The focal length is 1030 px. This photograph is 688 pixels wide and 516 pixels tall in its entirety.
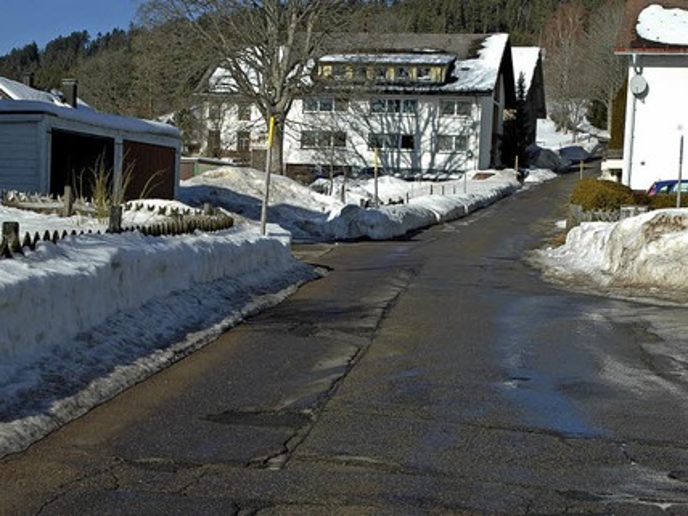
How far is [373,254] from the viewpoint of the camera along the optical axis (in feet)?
84.9

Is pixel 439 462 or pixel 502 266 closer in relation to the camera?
pixel 439 462

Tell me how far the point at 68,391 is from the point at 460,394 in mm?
3159

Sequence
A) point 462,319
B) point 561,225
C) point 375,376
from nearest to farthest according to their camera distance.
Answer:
point 375,376, point 462,319, point 561,225

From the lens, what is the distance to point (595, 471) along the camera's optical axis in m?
6.30

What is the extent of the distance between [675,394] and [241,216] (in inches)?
1171

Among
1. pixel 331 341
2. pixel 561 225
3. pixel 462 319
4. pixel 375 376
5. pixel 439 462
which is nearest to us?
pixel 439 462

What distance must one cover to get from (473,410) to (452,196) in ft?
132

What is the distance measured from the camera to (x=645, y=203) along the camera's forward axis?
3060cm

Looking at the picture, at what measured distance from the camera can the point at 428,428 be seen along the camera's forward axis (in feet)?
24.1

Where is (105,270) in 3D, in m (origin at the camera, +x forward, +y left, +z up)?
(10.06, 2.32, -0.12)

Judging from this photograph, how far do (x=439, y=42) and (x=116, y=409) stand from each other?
2655 inches

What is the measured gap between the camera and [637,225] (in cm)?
2050

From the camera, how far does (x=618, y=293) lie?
17996mm

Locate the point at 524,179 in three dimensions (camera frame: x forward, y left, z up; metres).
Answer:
(70.30, -12.41, 5.41)

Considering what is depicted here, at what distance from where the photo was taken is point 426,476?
6.11 metres

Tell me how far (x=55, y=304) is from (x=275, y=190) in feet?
112

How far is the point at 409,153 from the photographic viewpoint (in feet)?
222

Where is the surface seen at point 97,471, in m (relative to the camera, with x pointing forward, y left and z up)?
(6.05, 1.44, -1.25)

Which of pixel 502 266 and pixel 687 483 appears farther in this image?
pixel 502 266

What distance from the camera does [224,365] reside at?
962cm

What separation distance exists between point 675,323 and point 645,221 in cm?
681

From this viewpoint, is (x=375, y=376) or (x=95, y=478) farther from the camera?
(x=375, y=376)
